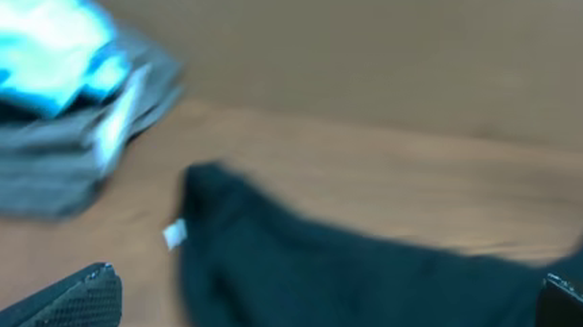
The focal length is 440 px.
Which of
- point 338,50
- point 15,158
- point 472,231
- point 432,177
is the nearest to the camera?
point 15,158

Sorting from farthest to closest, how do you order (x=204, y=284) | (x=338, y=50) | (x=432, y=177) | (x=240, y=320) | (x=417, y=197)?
(x=338, y=50)
(x=432, y=177)
(x=417, y=197)
(x=204, y=284)
(x=240, y=320)

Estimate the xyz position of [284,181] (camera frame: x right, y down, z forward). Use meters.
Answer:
(-0.006, 0.019, 0.477)

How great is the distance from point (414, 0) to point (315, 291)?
1.313ft

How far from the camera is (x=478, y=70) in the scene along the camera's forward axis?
604 millimetres

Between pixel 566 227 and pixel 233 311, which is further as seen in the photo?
pixel 566 227

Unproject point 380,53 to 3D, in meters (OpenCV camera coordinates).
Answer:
(0.123, -0.151, 0.584)

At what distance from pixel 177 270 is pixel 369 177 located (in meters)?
0.25

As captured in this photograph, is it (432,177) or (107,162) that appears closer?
(107,162)

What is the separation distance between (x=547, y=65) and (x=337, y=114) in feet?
1.04

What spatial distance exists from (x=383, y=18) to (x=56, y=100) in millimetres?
389

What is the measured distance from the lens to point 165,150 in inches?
19.47

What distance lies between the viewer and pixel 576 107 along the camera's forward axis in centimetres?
64.2

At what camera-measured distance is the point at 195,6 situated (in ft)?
1.79

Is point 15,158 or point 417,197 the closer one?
point 15,158

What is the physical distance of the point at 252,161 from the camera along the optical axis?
0.50m

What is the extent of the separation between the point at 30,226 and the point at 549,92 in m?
0.67

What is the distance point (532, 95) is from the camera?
2.062 feet

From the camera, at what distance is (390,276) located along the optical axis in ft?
1.19

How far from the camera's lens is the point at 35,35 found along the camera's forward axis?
1.270ft

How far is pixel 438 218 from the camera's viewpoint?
461 millimetres

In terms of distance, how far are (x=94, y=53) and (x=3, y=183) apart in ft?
0.43

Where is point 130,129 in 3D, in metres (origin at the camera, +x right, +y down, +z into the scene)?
(-0.171, -0.038, 0.486)
